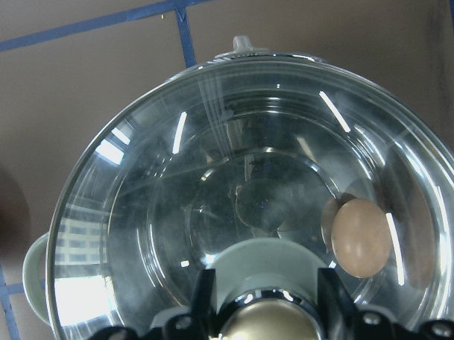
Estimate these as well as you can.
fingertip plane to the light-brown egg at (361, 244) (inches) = 3.5
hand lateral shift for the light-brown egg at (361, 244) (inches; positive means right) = 3.0
